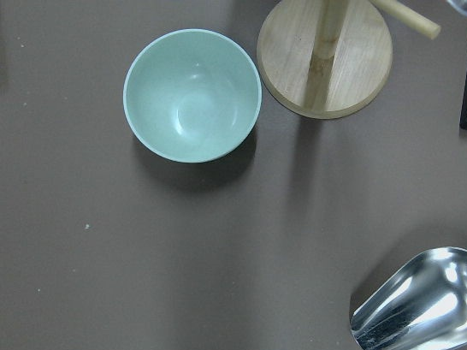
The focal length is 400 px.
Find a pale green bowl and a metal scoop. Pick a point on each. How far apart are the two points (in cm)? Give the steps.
Pale green bowl: pixel (192, 91), depth ≈ 43.1 cm
Metal scoop: pixel (440, 303), depth ≈ 40.0 cm
Difference in the image plane ≈ 34.0 cm
Depth difference = 43.1 − 40.0 = 3.1 cm
Total distance = √(difference in the image plane² + depth difference²) = √(34.0² + 3.1²) = 34.1 cm
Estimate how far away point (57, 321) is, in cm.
41.9
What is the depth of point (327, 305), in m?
0.42
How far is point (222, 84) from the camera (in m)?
0.43
